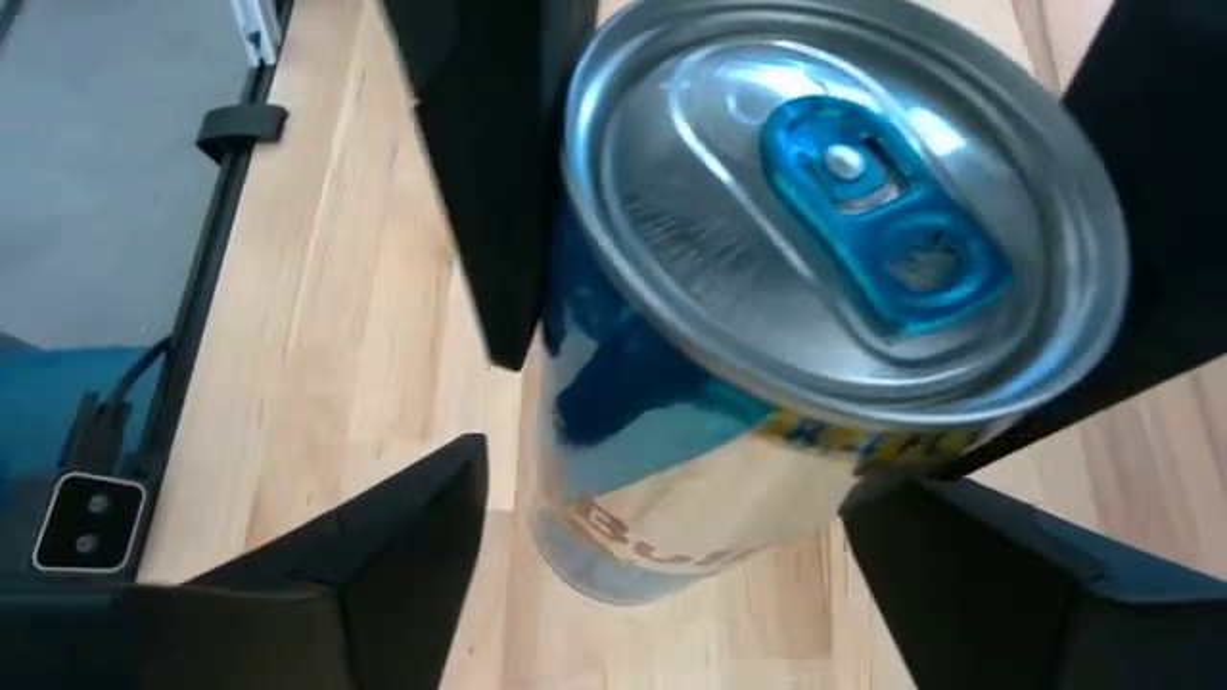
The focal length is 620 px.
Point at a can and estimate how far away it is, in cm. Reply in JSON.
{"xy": [763, 257], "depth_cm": 5.4}
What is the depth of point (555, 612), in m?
0.273
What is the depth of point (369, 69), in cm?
41.6
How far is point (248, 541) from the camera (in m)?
0.307
